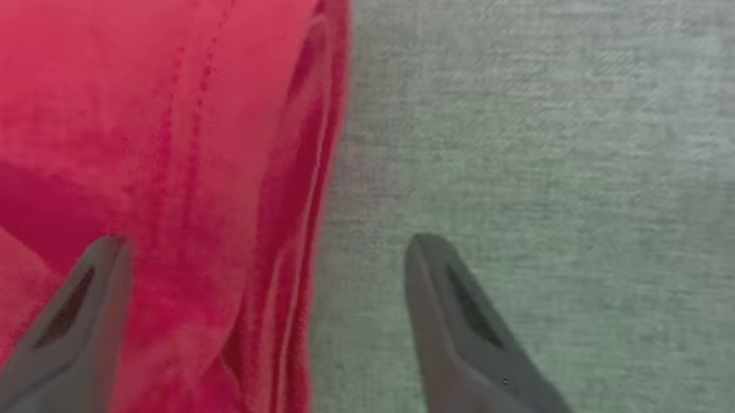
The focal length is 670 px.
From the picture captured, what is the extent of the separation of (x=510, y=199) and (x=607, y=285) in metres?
0.022

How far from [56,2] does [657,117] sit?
10.2cm

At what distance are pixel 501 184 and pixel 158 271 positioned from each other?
0.198 feet

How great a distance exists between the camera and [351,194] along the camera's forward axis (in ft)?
0.403

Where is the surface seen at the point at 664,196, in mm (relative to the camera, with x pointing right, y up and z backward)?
(49, 2, -122)

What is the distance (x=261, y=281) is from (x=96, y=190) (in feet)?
0.104

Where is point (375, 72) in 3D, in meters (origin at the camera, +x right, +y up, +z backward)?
(0.002, 0.024, -0.120)

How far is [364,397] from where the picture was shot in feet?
0.426

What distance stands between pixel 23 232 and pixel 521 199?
0.286 ft

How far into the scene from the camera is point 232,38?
0.322ft

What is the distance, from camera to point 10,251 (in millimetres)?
110

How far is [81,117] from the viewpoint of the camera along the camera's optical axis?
104mm

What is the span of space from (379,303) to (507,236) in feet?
0.083

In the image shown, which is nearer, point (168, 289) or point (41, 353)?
point (41, 353)

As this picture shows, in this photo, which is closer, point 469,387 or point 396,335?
point 469,387

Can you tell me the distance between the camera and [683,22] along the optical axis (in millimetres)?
118

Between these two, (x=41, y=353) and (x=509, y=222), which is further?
(x=509, y=222)

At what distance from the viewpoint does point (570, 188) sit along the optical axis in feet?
0.400

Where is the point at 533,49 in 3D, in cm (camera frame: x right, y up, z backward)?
(2.8, 2.7, -11.9)

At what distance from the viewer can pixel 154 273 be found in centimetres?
11.0

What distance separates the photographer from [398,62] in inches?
4.69
